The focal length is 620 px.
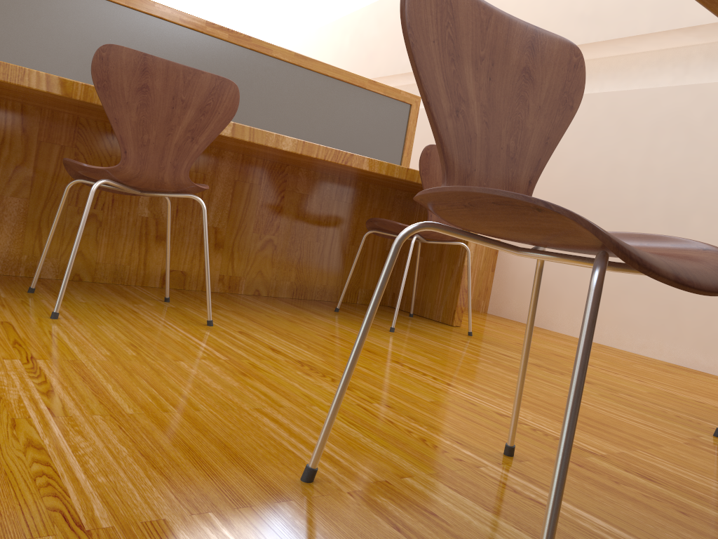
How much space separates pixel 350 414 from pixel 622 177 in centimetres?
230

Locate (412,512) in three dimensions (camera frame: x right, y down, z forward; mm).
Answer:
(67, 304, 777)

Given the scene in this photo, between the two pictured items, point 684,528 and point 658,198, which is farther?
point 658,198

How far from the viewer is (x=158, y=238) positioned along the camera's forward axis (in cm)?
232

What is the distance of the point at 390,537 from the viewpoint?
70cm

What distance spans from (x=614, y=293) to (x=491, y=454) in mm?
2105

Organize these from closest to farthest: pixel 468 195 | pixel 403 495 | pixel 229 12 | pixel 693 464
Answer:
pixel 468 195
pixel 403 495
pixel 693 464
pixel 229 12

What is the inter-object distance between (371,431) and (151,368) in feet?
1.53

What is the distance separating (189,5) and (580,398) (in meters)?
8.86

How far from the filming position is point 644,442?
4.26 feet

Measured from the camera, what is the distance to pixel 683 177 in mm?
2705

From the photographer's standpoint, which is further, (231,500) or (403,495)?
(403,495)

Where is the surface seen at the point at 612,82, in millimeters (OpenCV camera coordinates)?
(1333, -983, 3271)

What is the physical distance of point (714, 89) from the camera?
2.64 m

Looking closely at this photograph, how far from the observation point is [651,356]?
2743mm

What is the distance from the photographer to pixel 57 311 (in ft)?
5.01

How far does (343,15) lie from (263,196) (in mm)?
3263

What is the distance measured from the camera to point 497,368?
1.86 metres

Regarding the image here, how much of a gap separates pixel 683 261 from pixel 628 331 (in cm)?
234

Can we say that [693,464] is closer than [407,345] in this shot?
Yes

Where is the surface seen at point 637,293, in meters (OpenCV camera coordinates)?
(1.26, 0.11, 2.82)

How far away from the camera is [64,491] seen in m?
0.68

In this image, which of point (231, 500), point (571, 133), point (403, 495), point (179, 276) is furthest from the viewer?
point (571, 133)
